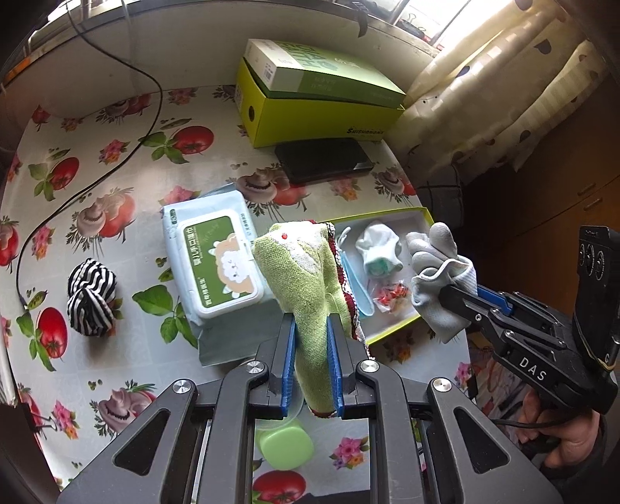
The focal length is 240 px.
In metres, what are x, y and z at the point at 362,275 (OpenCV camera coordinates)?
(0.073, 0.020, 0.317)

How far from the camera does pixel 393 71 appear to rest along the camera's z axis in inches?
15.49

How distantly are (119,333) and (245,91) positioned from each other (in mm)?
384

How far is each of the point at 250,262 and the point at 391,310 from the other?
0.636ft

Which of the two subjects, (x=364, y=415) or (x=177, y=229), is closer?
(x=364, y=415)

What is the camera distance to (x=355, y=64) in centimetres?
30.3

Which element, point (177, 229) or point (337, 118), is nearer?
point (177, 229)

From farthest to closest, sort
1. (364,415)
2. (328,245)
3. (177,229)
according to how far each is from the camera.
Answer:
1. (177,229)
2. (328,245)
3. (364,415)

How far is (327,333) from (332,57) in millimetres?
408

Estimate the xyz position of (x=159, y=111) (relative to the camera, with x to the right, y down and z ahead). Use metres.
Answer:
(-0.268, -0.267, 0.305)

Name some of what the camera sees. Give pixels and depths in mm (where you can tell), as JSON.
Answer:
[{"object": "folded green towel", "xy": [300, 271], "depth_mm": 116}, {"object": "striped black-white sock ball", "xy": [91, 297]}, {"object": "green lid", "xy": [285, 446], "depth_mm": 171}, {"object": "black cable", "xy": [116, 163]}, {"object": "black phone", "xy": [324, 159], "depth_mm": 360}]

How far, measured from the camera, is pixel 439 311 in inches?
6.59

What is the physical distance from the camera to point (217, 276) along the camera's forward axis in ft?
0.65

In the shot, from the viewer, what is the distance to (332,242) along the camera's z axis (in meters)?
0.15

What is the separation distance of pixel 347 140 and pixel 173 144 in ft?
0.99

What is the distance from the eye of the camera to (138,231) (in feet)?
0.80

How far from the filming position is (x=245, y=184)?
12.27 inches

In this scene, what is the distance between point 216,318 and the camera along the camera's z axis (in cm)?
19.2
